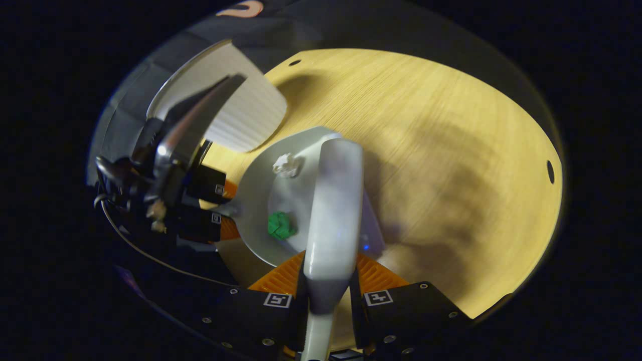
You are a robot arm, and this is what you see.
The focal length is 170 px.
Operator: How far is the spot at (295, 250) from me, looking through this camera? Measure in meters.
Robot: 0.217 m
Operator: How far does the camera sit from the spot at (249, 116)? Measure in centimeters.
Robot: 25.6 cm
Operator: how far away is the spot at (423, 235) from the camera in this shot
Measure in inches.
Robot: 6.5 in
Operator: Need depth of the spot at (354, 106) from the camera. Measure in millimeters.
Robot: 265 mm
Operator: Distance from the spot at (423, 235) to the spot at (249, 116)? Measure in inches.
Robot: 14.0 in
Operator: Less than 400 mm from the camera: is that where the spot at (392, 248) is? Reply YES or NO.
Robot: YES
